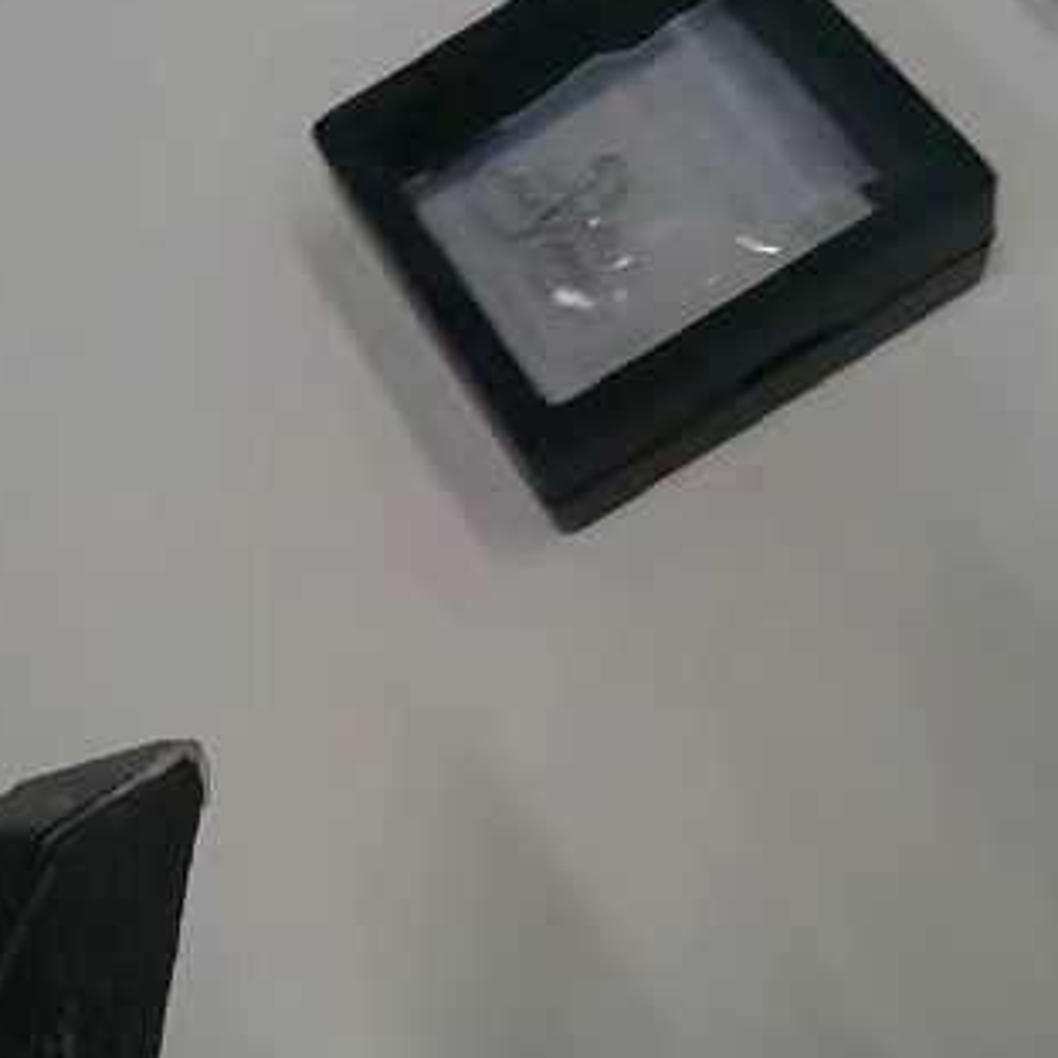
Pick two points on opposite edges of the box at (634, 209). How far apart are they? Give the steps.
Actual size ≈ 6.9 cm
Endpoints: (439, 332), (879, 57)
Size in the image = √((879 − 439)² + (332 − 57)²) = 519 px
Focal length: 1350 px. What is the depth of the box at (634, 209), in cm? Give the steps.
Depth = focal length × actual size ÷ size in the image = 1350 × 6.9 ÷ 519 = 17.9 cm
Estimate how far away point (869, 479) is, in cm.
17.7
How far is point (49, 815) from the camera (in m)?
0.08
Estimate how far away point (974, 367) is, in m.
0.18
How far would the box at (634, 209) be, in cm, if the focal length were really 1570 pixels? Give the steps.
Depth = focal length × actual size ÷ size in the image = 1570 × 6.9 ÷ 519 = 20.9 cm
